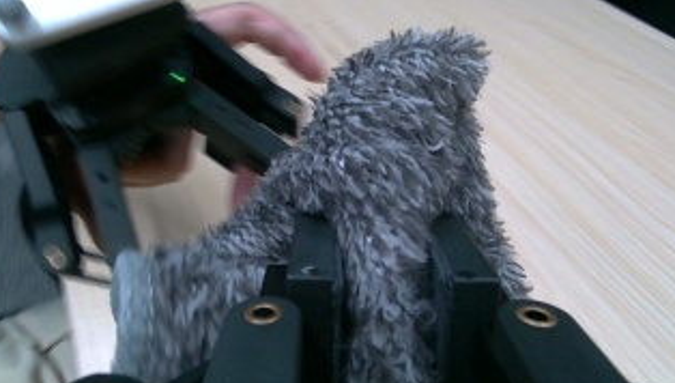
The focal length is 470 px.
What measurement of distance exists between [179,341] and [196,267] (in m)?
0.014

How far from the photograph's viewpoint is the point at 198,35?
0.179 m

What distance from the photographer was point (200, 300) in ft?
0.295

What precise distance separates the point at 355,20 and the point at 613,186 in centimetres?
29.9

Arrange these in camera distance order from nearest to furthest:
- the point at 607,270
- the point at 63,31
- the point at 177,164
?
the point at 63,31, the point at 177,164, the point at 607,270

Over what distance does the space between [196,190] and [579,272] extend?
10.01 inches

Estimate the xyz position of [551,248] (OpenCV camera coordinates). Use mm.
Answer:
(137, 37, 300)

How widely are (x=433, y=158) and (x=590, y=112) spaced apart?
0.373 meters

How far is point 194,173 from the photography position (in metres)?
0.334

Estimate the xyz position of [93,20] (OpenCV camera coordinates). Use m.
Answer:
(-0.069, -0.048, 0.130)

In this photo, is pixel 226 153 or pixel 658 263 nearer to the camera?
pixel 226 153

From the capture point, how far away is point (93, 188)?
15.3 cm

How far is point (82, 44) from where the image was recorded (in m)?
0.147

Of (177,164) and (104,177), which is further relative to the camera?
(177,164)

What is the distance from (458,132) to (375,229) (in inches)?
1.09

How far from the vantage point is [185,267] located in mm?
92

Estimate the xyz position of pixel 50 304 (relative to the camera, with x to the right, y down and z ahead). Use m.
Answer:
(-0.235, 0.093, 0.373)

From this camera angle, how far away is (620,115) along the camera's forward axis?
1.319ft

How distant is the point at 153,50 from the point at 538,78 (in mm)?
374

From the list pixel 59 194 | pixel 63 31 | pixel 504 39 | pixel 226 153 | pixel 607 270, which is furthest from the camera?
pixel 504 39

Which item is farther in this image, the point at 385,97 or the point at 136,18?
the point at 136,18

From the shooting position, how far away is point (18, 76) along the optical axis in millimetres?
155

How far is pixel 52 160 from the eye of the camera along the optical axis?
0.160 m
